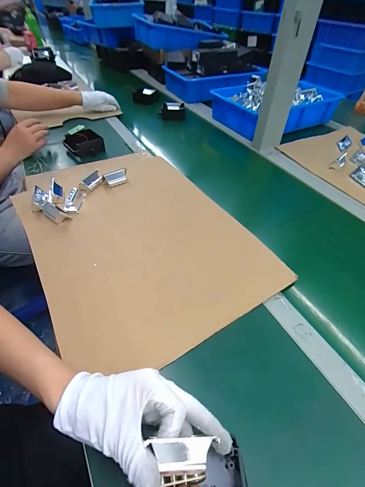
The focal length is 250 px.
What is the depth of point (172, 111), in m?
0.988
